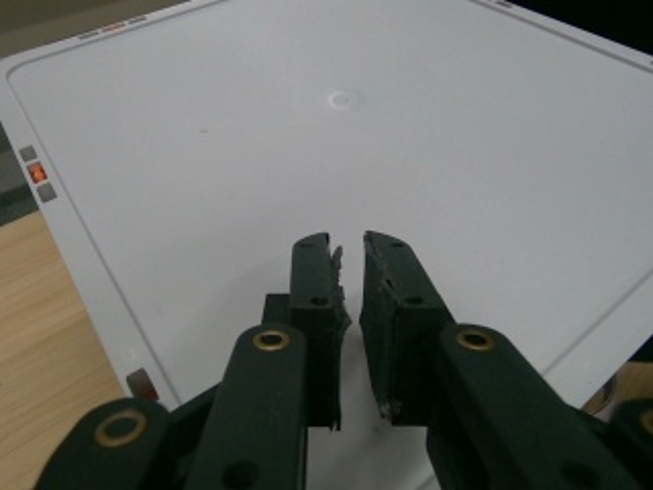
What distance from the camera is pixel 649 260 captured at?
5.12 inches

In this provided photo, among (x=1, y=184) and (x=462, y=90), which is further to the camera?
(x=1, y=184)

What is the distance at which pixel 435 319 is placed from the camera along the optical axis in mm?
74

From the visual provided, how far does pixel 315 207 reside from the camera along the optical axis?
13.6 centimetres

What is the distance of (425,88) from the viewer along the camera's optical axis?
188 mm

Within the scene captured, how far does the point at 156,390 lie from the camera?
8.6 cm

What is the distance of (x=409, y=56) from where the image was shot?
0.20 metres

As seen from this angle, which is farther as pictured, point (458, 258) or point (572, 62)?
point (572, 62)

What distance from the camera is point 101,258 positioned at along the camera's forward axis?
0.414ft

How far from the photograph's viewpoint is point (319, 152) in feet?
0.53

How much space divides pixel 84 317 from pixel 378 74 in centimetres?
25.8

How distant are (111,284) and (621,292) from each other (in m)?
0.14

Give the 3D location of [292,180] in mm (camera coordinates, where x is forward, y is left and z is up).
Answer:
(147, 11, 21)

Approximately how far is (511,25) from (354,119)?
0.364ft

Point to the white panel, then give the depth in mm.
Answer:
(400, 143), 165 mm

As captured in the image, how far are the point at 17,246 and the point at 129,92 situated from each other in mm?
246

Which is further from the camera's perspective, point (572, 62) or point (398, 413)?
point (572, 62)

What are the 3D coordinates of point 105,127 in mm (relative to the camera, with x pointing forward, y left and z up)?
(169, 87, 46)
